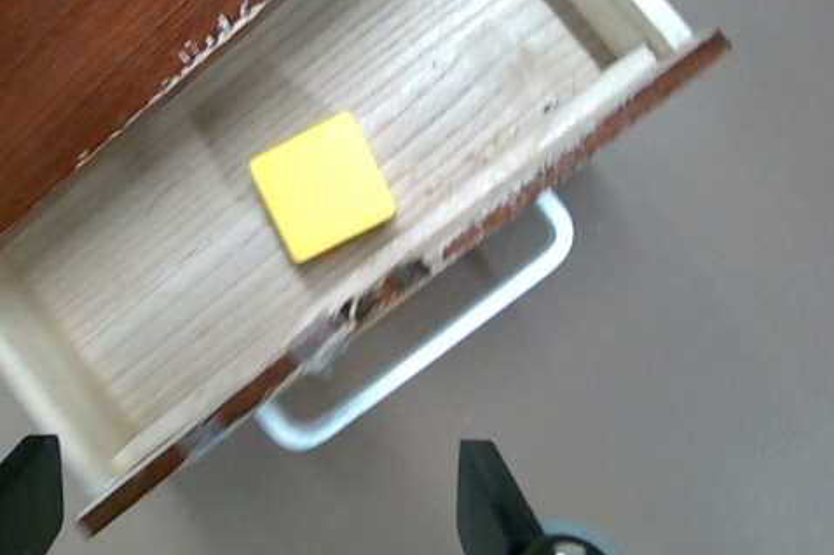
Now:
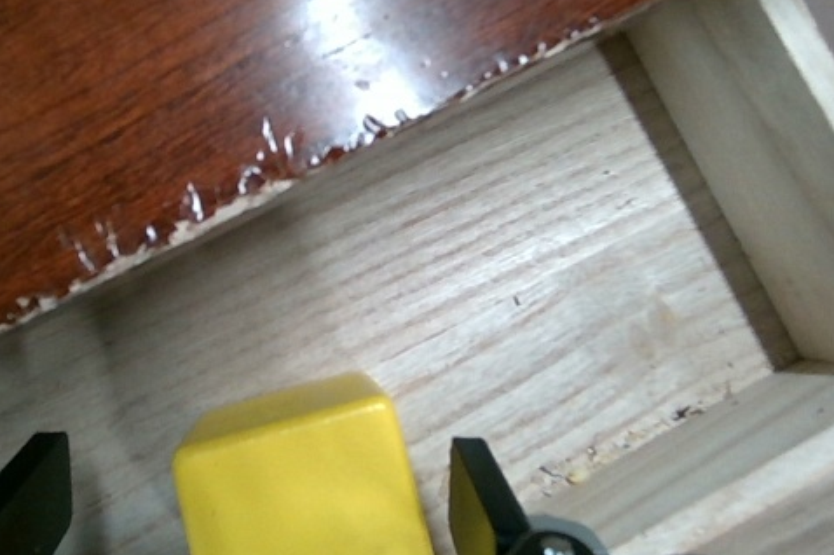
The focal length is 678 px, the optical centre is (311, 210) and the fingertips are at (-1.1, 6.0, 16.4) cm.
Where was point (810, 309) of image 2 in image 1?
[604, 24]
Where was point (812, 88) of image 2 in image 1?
out of view
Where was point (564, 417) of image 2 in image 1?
[475, 126]
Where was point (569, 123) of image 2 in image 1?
out of view
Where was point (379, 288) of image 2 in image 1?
[352, 76]
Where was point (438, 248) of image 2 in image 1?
[382, 45]
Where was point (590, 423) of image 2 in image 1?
[491, 126]
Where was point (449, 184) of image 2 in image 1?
[381, 6]
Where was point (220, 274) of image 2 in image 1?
[262, 89]
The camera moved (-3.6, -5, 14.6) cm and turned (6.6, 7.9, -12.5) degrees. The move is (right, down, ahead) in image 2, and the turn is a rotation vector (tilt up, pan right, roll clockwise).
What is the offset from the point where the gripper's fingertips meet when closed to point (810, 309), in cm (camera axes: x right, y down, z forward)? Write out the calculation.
In image 1: (604, 24)
Lens distortion: small
With the camera's turn undone = (604, 24) rotated by (-6.6, -7.9, 12.5) degrees = (517, 165)
Disparity in x = 517 - 810 = -293 px
Pixels from centre = 517 - 311 = 206 px
Depth = (focal length · move right - pixels from centre · move ahead) / disparity = (678 · (-3.6) - 206 · 14.6) / (-293) = (-2440.8 - 3007.6) / (-293) = -5448.4 / (-293) = 18.6 cm
Right of the camera ≈ 13.9 cm
Down from the camera ≈ 2.8 cm
Offset = (right, down, depth) - fingertips = (13.9, 2.8, 18.6) - (-1.1, 6.0, 16.4) = (15.0, -3.2, 2.2) cm
Between the fingers? no
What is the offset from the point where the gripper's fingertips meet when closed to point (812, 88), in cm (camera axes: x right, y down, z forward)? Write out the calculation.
In image 1: out of view, so can't triangulate
Depth ≈ 15.4 cm
Right of the camera = (x - centre x) · depth / focal length = (812 - 311) · 15.4 / 678 = 11.4 cm
Down from the camera = (y - centre y) · depth / focal length = (88 - 210) · 15.4 / 678 = -2.8 cm
Offset = (right, down, depth) - fingertips = (11.4, -2.8, 15.4) - (-1.1, 6.0, 16.4) = (12.5, -8.8, -1.0) cm
Between the fingers? no
